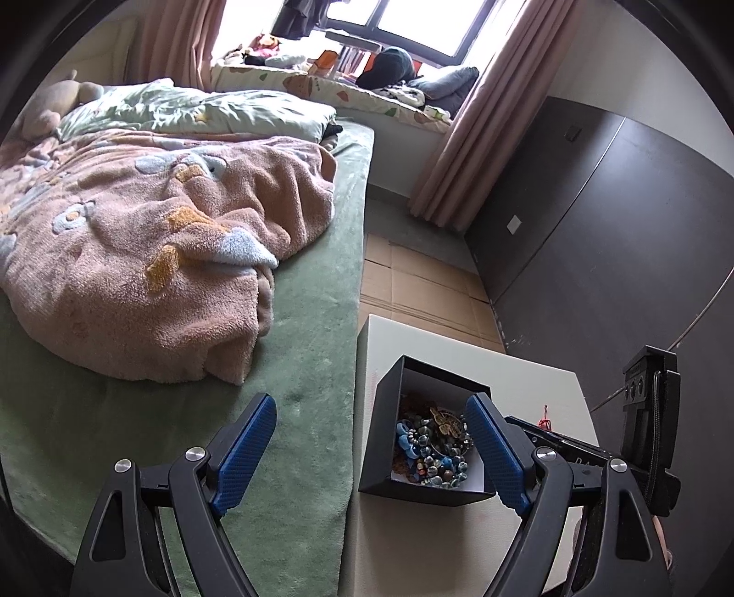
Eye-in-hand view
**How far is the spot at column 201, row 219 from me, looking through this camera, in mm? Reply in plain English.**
From the viewpoint of this photo, the spot at column 201, row 219 is 220 mm away.

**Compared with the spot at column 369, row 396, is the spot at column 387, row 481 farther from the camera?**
No.

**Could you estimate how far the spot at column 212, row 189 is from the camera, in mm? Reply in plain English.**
The distance between the lens and the spot at column 212, row 189 is 287 mm.

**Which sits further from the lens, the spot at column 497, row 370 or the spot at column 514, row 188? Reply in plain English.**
Looking at the spot at column 514, row 188 and the spot at column 497, row 370, the one further back is the spot at column 514, row 188.

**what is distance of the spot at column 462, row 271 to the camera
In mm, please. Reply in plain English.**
Looking through the camera, the spot at column 462, row 271 is about 1464 mm away.

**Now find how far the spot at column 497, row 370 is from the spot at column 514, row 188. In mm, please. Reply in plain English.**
A straight line from the spot at column 514, row 188 to the spot at column 497, row 370 would be 1389 mm long.

